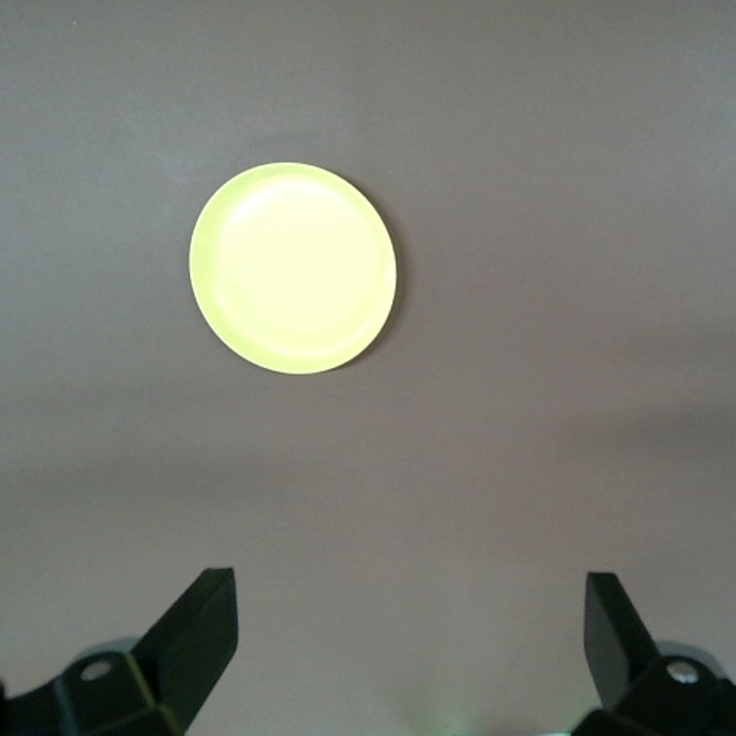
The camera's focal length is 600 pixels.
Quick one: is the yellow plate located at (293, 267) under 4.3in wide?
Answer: no
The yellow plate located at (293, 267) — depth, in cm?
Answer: 54.2cm
